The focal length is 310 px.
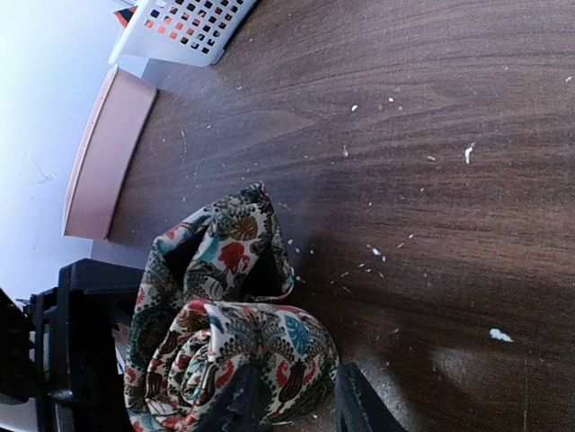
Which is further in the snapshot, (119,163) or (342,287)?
(119,163)

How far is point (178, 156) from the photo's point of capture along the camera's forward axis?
30.4 centimetres

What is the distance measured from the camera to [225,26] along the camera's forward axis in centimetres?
26.4

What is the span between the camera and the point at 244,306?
0.333 ft

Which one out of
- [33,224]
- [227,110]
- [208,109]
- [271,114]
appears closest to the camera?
[271,114]

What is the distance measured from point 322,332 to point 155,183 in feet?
0.955

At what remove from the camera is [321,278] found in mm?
142

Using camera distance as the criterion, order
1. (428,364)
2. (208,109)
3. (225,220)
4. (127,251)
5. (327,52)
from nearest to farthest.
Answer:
(428,364)
(225,220)
(327,52)
(208,109)
(127,251)

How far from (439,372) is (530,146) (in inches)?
3.54

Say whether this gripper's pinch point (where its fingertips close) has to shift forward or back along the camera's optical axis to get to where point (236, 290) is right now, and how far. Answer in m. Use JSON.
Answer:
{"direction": "forward", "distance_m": 0.033}

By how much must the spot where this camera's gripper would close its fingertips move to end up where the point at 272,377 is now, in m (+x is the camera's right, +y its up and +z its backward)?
(-0.008, -0.001, -0.003)

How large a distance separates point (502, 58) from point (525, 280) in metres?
0.091

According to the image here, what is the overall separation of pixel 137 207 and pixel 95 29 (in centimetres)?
58.9

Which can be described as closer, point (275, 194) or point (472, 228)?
point (472, 228)

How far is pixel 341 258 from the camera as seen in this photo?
0.137 metres

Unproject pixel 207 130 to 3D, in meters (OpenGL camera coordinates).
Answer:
(-0.077, 0.077, -0.266)

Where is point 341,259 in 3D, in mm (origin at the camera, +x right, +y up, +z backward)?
(23, -21, -137)

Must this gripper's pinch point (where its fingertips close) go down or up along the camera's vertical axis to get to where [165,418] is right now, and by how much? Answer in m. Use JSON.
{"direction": "down", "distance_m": 0.020}

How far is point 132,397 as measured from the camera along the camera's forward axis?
95mm

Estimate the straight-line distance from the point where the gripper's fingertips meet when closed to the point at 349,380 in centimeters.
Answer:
2.1

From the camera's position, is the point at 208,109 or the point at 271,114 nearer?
the point at 271,114

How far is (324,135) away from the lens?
0.529 feet

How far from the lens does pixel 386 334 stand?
0.113 m

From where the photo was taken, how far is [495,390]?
77mm

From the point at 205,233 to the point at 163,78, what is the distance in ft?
1.484

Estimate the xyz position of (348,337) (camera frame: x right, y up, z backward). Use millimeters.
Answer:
(25, -54, -125)

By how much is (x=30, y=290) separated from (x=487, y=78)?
0.859 m
